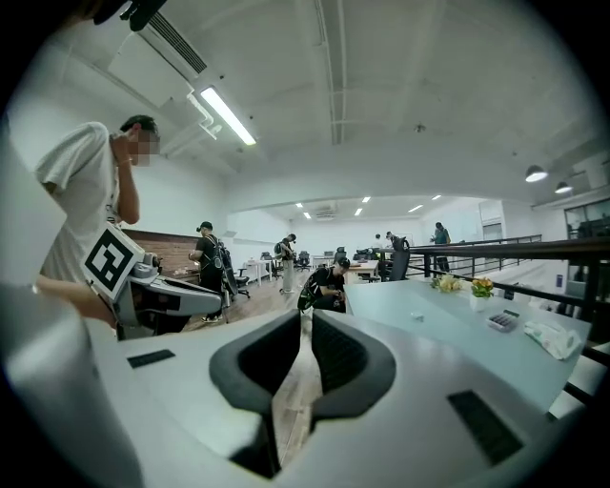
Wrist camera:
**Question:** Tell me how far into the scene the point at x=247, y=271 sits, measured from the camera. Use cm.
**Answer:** about 426.4 centimeters

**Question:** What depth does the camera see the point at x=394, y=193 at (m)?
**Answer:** about 2.631 meters

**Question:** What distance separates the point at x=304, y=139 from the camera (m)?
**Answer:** about 2.698 meters

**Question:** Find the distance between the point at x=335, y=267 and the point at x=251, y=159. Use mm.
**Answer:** about 3127 millimeters

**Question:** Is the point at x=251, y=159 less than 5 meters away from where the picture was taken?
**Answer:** yes

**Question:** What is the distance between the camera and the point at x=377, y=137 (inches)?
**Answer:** about 101.9 inches

